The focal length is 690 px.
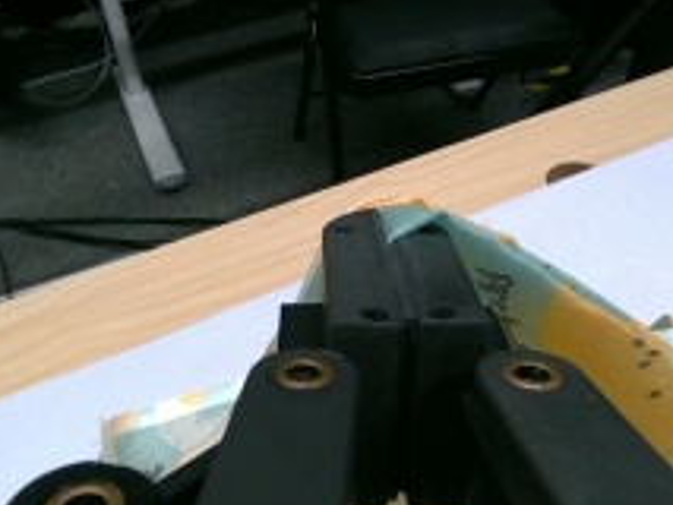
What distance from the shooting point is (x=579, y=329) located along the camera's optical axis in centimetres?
12.9

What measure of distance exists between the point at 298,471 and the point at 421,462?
0.031m

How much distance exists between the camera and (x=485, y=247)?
5.41 inches

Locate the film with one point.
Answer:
(595, 348)

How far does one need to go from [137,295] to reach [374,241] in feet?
1.232

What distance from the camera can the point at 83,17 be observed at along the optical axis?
196.5cm

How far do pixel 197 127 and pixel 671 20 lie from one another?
1077 mm

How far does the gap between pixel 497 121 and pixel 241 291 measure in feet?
4.240

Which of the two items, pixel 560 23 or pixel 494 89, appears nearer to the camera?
pixel 560 23

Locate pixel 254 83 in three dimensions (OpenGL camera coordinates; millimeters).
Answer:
(-211, 434, -1774)

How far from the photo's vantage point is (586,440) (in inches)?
2.55

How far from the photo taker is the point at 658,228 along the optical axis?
0.455 meters

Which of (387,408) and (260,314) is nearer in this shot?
(387,408)

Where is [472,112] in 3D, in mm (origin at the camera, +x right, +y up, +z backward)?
(326, 336, -1654)

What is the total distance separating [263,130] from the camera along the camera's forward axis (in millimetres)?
1631

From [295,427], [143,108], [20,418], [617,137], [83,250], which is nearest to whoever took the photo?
[295,427]

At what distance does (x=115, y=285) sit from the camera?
466 millimetres

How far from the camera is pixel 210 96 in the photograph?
1.737 meters
